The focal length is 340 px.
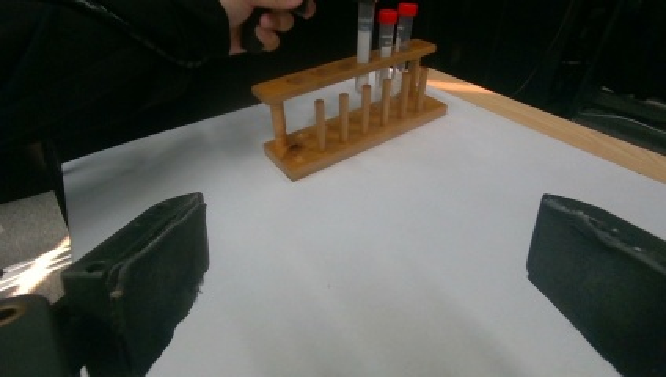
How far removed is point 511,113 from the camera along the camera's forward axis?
0.498 meters

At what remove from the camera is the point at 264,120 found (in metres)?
0.473

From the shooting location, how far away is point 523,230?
0.296 meters

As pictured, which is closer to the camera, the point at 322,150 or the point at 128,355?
the point at 128,355

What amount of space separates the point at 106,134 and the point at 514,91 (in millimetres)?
1500

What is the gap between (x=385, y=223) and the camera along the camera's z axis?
0.309 meters

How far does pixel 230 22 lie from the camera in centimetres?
33.9

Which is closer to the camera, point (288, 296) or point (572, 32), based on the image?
point (288, 296)

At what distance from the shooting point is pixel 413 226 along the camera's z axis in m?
0.305

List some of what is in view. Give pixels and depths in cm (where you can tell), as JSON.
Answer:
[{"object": "held tube", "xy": [365, 36], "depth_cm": 36.9}, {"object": "wooden rack", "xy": [354, 101]}]

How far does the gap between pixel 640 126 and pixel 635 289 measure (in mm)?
2055

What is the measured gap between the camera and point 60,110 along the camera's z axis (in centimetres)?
28.8

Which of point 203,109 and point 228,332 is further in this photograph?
point 203,109

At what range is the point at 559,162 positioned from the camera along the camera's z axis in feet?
1.211

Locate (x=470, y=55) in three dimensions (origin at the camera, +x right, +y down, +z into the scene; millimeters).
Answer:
(593, -568, 1460)

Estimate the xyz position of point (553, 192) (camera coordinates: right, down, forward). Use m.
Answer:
(0.217, 0.005, 0.332)

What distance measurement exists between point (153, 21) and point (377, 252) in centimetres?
28.3

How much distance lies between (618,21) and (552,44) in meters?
0.214
